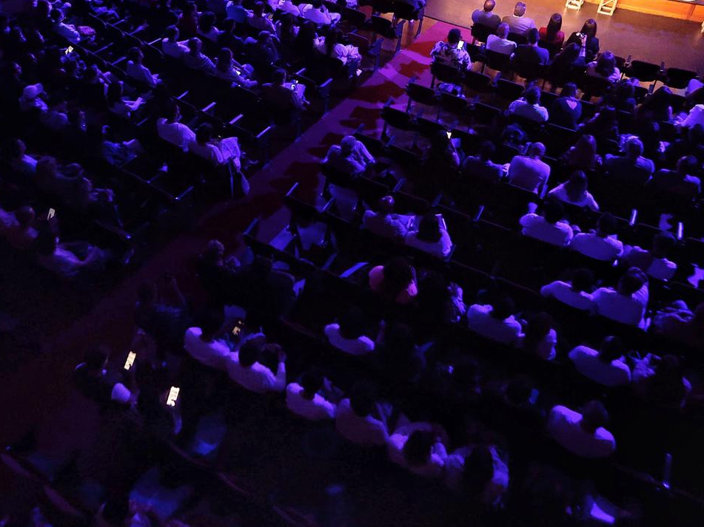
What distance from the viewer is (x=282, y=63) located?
10.1 m

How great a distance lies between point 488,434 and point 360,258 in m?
2.32

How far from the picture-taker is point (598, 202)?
8079 millimetres

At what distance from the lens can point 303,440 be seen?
226 inches

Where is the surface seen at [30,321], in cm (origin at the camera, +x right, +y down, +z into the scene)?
(-340, 61, 679)

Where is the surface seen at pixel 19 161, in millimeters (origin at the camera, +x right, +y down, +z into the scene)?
(-3809, -1166, 7199)

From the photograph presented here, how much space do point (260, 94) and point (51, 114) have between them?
2.78 m

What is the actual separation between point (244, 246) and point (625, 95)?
530 centimetres

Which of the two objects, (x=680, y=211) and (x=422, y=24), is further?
(x=422, y=24)

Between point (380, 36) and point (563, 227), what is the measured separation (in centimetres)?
596

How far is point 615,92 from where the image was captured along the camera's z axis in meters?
9.11

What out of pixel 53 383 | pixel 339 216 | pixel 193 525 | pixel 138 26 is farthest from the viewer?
pixel 138 26

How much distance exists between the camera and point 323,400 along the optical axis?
5.52 metres

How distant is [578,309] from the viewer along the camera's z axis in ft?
20.6

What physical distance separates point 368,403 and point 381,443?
0.38 m

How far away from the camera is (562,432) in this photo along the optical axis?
5346 millimetres

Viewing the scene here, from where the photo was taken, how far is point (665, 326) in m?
6.07

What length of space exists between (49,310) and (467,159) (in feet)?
16.0

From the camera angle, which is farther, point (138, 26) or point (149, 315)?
point (138, 26)

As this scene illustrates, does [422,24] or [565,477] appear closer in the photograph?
[565,477]

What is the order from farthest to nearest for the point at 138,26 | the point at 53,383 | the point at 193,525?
1. the point at 138,26
2. the point at 53,383
3. the point at 193,525

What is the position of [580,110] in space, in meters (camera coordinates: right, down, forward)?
(2.94, -2.05, 9.22)

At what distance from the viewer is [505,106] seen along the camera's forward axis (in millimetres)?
10166
